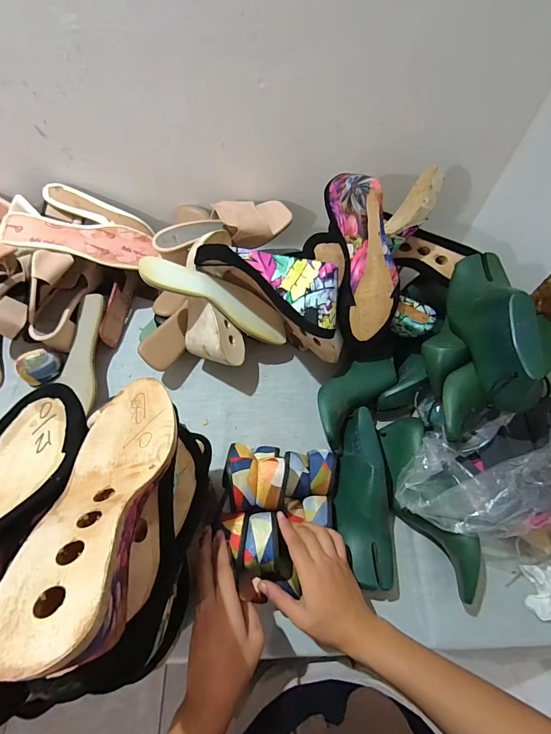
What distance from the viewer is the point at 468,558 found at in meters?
0.423

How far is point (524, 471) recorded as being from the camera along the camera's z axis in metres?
0.400

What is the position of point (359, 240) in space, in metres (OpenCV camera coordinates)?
(0.109, -0.163, 0.465)

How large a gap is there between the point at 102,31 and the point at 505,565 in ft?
2.874

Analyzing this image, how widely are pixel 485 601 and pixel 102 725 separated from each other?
3.428 feet

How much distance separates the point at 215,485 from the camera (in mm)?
526

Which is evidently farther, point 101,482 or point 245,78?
point 245,78

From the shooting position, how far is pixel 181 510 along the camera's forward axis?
0.378 m

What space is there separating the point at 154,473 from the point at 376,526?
0.301m

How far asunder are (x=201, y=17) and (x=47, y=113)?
266mm

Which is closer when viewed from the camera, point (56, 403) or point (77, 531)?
point (77, 531)

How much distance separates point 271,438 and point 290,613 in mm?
238

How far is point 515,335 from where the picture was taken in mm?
395

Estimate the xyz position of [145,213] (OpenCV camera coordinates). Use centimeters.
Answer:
(-24.7, -29.4, 68.5)

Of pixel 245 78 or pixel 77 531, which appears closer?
pixel 77 531

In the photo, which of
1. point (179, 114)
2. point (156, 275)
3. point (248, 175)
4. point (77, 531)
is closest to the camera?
point (77, 531)

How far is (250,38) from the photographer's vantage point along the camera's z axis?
1.547 ft

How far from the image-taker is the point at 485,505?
0.433 metres

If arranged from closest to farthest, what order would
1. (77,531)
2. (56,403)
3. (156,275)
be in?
(77,531) < (56,403) < (156,275)

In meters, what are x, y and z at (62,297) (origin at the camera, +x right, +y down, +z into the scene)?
(-0.363, -0.119, 0.613)

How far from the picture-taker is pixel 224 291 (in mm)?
550

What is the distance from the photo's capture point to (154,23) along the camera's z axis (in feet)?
1.530

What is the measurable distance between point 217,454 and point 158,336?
0.207 meters
